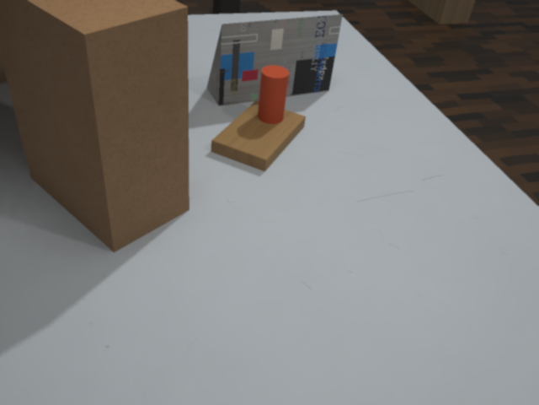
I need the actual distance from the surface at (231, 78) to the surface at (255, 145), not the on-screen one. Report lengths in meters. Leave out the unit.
0.08
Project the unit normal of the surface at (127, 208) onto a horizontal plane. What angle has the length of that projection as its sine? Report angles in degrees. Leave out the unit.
90
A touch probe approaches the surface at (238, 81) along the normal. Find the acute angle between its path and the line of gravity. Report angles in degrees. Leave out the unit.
90
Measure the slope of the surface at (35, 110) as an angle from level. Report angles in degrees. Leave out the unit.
90
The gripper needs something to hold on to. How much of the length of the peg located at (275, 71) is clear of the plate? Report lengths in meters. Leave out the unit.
0.04
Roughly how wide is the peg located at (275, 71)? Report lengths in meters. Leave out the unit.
0.02
